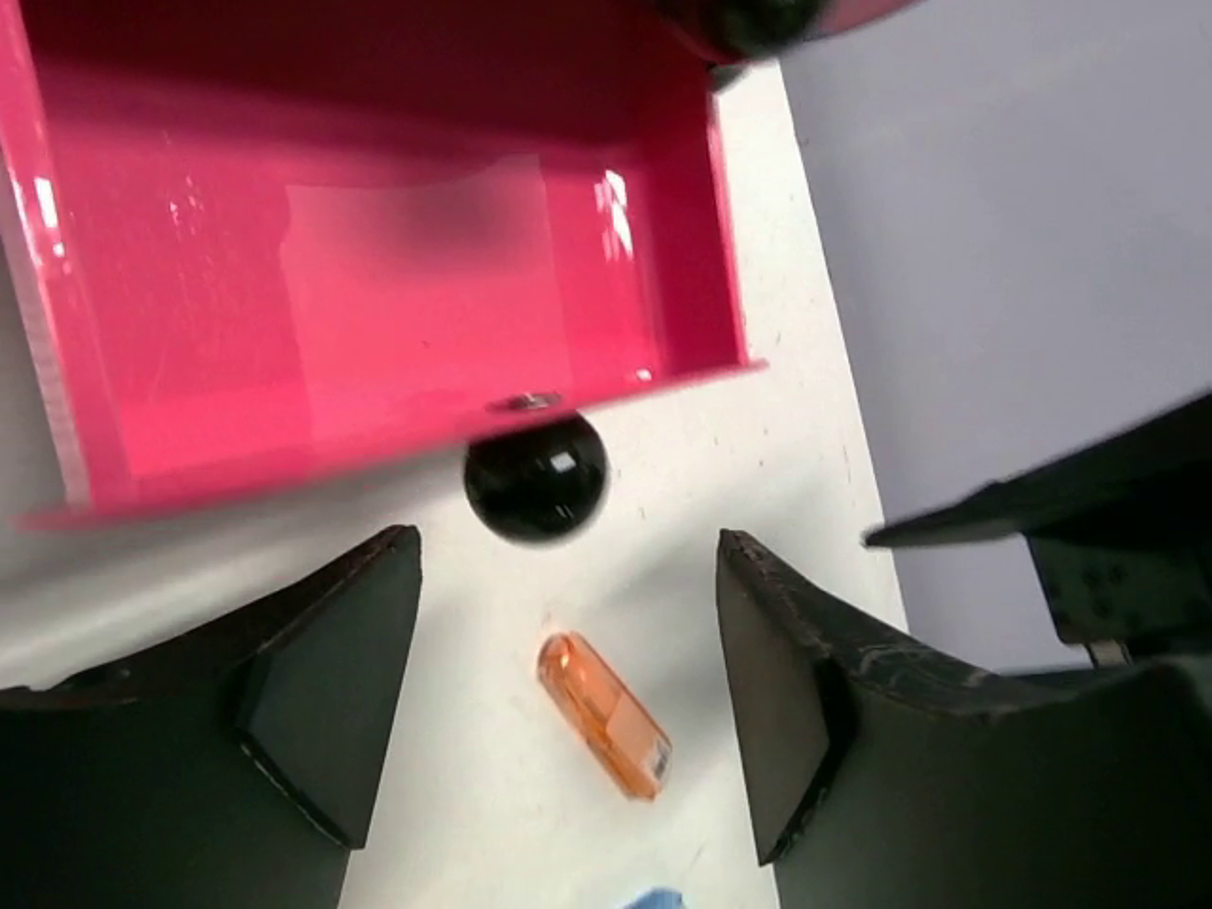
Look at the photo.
Question: What depth would a depth sensor at the camera report for the black knob at pixel 533,481?
[1] 6.1 centimetres
[2] 23.7 centimetres
[3] 9.6 centimetres
[4] 15.1 centimetres
Answer: [4]

Question: Looking at the picture, what's the actual width of the black knob at pixel 533,481?
[1] 2.9 centimetres
[2] 1.5 centimetres
Answer: [1]

